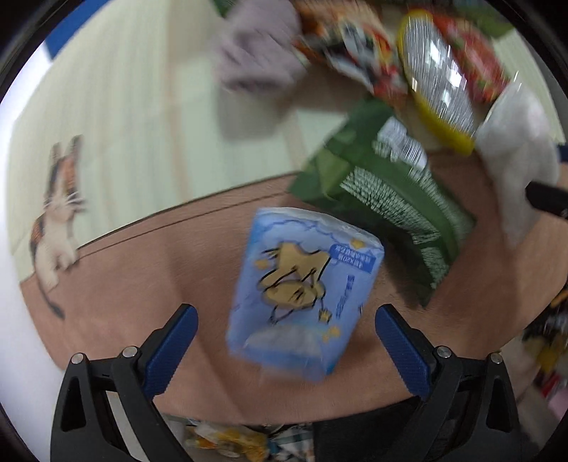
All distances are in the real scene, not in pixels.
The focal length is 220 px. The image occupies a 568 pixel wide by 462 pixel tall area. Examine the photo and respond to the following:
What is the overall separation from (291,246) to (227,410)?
0.16 metres

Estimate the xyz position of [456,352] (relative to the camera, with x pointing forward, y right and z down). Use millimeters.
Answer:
(114, 135, 90)

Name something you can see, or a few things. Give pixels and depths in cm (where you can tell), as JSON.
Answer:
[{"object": "grey cloth", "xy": [256, 57], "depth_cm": 6.9}, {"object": "light blue tissue pack", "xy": [302, 291]}, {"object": "brown mat", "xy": [142, 263], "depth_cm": 12.0}, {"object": "green packet", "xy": [387, 199], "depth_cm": 8.0}]

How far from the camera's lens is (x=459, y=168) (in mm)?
96

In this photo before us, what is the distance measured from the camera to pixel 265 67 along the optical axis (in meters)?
0.07

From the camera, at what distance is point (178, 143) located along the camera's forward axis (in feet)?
0.35

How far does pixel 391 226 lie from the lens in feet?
0.29

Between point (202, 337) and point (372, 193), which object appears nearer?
point (372, 193)

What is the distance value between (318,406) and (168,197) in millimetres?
178

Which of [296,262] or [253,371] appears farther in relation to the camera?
[253,371]

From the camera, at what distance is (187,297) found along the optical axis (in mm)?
120

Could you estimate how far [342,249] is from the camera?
3.13 inches

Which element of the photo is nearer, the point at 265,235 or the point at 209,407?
the point at 265,235

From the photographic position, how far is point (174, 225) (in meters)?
0.11

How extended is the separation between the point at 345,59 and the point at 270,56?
33 mm

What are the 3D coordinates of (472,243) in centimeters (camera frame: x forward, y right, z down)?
(10.2, 12.0, 0.3)

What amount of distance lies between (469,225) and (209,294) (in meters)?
0.15

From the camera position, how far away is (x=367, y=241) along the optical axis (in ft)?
0.27
